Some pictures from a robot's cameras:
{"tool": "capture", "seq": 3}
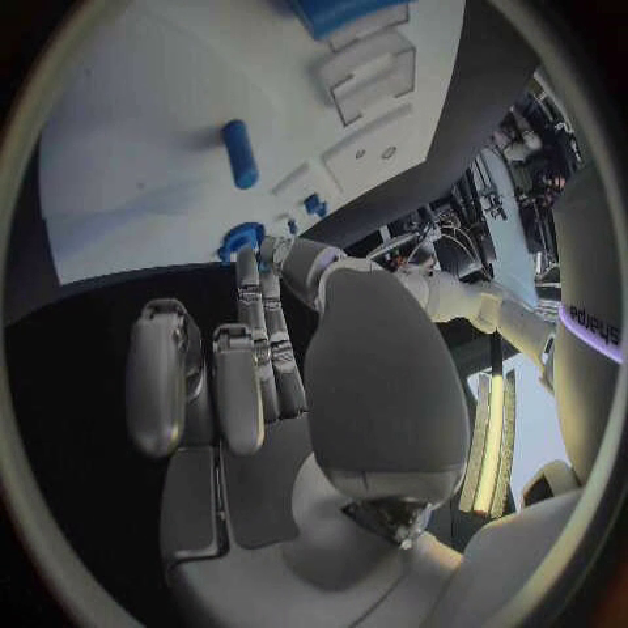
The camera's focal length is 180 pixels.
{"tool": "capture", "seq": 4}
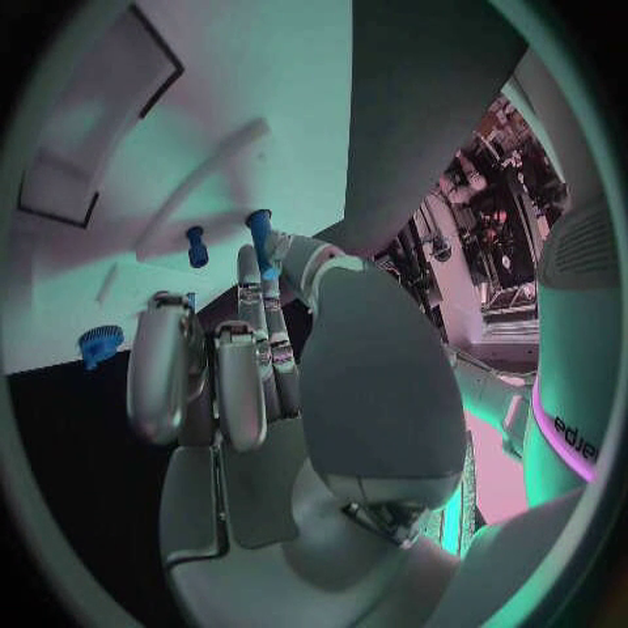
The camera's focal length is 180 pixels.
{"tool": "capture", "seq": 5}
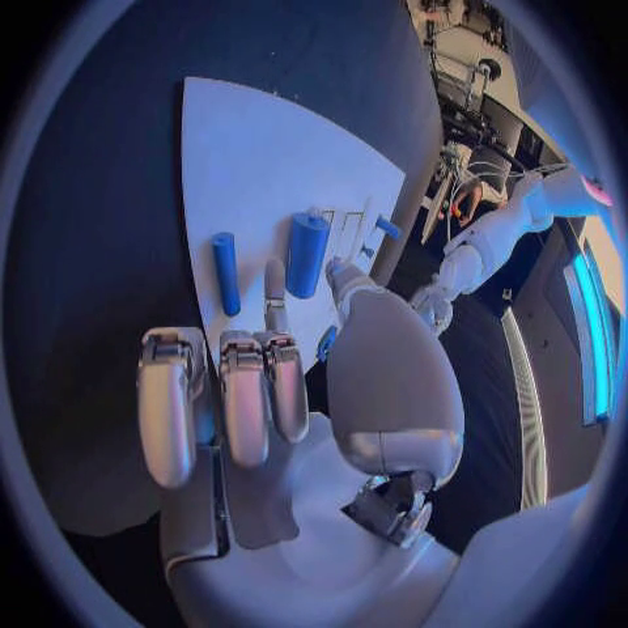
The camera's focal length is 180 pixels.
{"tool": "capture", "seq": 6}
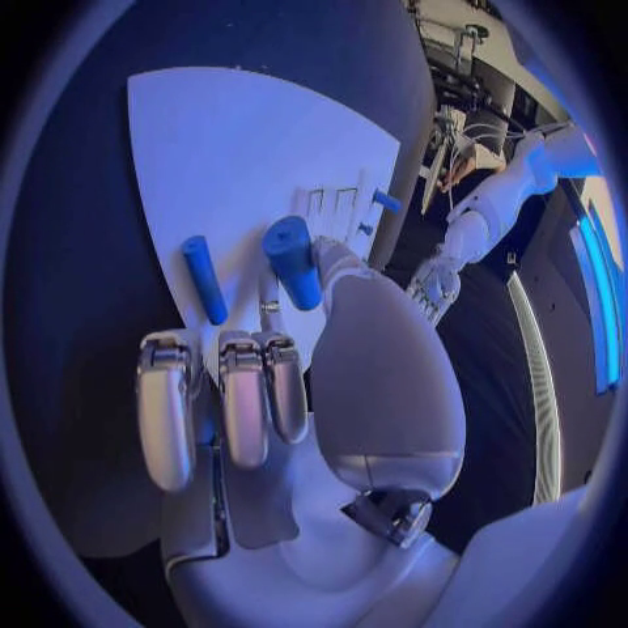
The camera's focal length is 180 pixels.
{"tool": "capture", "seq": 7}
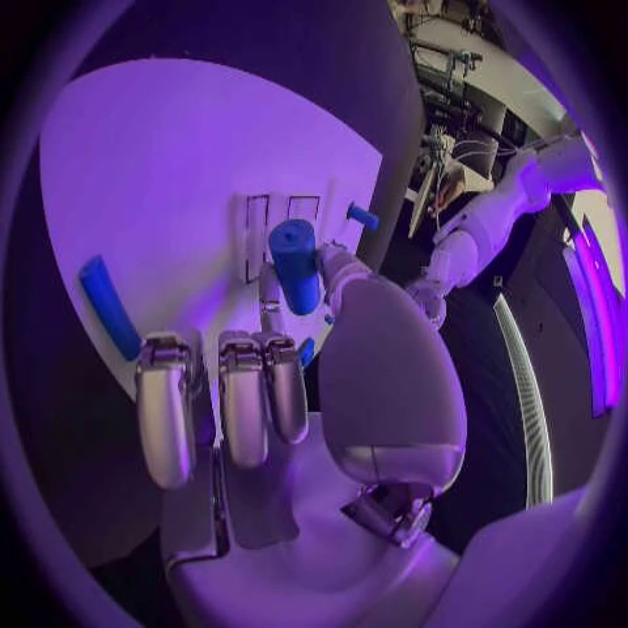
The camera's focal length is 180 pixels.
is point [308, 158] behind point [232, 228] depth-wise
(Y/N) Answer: Y
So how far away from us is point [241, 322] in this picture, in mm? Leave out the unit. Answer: 165
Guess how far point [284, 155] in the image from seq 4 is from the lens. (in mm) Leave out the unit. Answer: 94
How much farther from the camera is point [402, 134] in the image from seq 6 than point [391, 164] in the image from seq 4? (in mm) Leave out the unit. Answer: 97
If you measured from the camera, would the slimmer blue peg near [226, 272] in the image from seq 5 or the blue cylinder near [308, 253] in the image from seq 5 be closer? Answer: slimmer blue peg
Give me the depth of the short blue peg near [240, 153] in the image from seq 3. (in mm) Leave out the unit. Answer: 92
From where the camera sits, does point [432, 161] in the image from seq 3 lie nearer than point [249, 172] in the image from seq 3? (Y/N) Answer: N
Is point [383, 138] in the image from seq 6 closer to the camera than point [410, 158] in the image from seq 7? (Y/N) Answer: Y
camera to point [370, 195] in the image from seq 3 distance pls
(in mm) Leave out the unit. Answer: 325
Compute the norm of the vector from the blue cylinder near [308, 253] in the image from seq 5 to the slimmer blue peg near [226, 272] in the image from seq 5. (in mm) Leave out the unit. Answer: 68
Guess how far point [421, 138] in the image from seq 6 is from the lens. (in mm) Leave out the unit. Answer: 363
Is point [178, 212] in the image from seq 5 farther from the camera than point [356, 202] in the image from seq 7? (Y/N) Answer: N
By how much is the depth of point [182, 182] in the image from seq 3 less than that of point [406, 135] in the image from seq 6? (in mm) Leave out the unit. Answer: 149
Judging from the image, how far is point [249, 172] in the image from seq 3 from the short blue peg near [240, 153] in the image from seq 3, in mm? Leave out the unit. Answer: 15
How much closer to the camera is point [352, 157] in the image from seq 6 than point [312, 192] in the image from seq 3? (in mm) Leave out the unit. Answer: 59
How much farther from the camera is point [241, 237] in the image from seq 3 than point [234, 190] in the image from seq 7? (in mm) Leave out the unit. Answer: 142
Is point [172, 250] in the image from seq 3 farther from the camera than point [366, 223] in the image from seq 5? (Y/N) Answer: N
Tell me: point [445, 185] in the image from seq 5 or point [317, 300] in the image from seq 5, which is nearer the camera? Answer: point [317, 300] in the image from seq 5
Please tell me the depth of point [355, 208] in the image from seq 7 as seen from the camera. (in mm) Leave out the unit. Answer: 222
